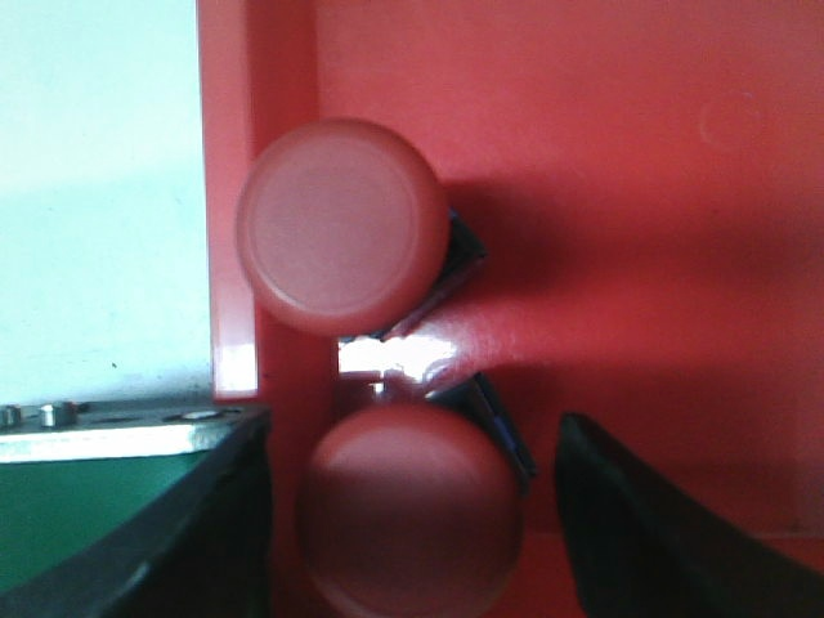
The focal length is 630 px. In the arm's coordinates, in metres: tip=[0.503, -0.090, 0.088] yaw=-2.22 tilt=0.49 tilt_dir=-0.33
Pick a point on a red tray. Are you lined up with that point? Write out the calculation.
Red tray: pixel (627, 148)
Going straight down, the gripper lands at: (424, 468)
Error right in the image ≈ 0.049 m
Error up in the image ≈ 0.076 m
Image right, in the arm's axes = (cos(yaw), sin(yaw)) = (cos(-2.22), sin(-2.22)) = (-0.605, -0.797)
Image up, in the arm's axes = (-sin(yaw), cos(yaw)) = (0.797, -0.605)
Move = error right × image right + error up × image up = 0.049 × (-0.605, -0.797) + 0.076 × (0.797, -0.605) = (0.031, -0.085) m
Target = tip + move = (0.503, -0.090) + (0.031, -0.085) = (0.534, -0.175) m
Length of the move = √(0.031² + (-0.085)²) = 0.090 m
Lined up (within 0.02 m)? 0.090 ≥ 0.02, so no
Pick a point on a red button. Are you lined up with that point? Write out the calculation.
Red button: pixel (344, 213)
Going straight down, the gripper lands at: (424, 468)
Error right in the image ≈ -0.010 m
Error up in the image ≈ 0.045 m
Image right, in the arm's axes = (cos(yaw), sin(yaw)) = (cos(-2.22), sin(-2.22)) = (-0.605, -0.797)
Image up, in the arm's axes = (-sin(yaw), cos(yaw)) = (0.797, -0.605)
Move = error right × image right + error up × image up = -0.010 × (-0.605, -0.797) + 0.045 × (0.797, -0.605) = (0.042, -0.019) m
Target = tip + move = (0.503, -0.090) + (0.042, -0.019) = (0.545, -0.109) m
Length of the move = √(0.042² + (-0.019)²) = 0.046 m
Lined up (within 0.02 m)? 0.046 ≥ 0.02, so no
